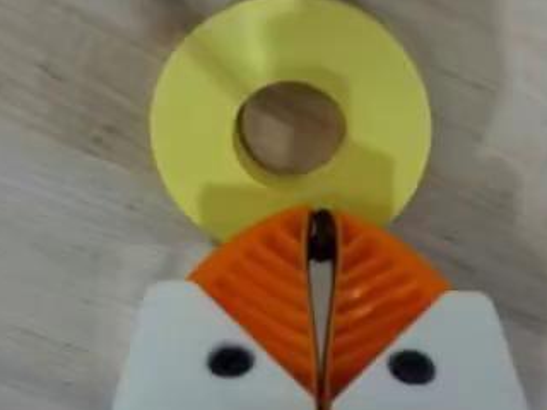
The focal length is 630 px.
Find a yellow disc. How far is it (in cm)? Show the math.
Position in the image: (303, 38)
Edge pixels: (151, 125), (426, 99)
Size in the image = √((426 - 151)² + (125 - 99)²) = 276 px
True size ≈ 8.6 cm
Depth = focal length × true size / size in the image = 630 × 8.6 / 276 = 19.6 cm
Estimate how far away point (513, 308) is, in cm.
24.3
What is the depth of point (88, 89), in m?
0.21
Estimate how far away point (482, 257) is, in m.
0.23
